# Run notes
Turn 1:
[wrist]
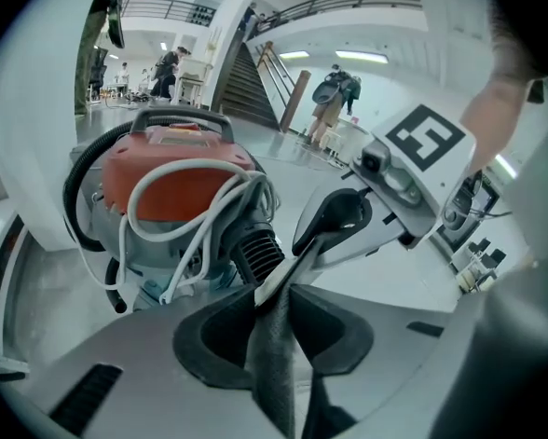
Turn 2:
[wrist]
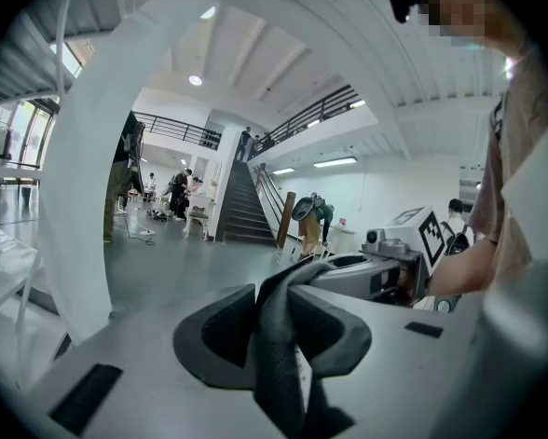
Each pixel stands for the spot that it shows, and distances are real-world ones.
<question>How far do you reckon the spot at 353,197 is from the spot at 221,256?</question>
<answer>Roughly 304cm</answer>
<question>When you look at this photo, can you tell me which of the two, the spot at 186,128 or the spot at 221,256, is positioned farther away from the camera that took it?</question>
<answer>The spot at 186,128</answer>
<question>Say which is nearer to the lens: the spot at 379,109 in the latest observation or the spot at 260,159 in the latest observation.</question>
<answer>The spot at 379,109 in the latest observation</answer>
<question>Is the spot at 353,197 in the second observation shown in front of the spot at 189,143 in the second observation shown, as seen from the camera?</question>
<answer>Yes</answer>
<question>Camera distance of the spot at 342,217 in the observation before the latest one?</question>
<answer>Roughly 17cm</answer>
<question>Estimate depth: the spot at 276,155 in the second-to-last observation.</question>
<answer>Roughly 86cm</answer>
